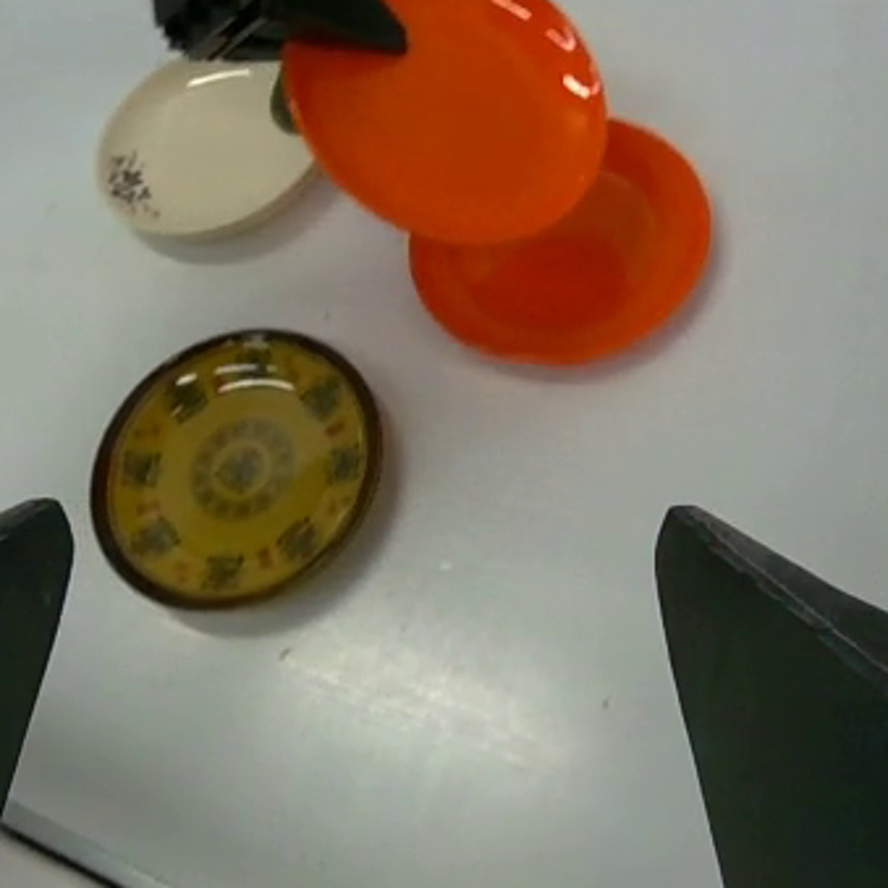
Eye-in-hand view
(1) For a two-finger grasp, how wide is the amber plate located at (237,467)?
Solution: Something like 14.8 centimetres.
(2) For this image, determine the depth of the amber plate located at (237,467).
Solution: Looks like 51.1 centimetres.
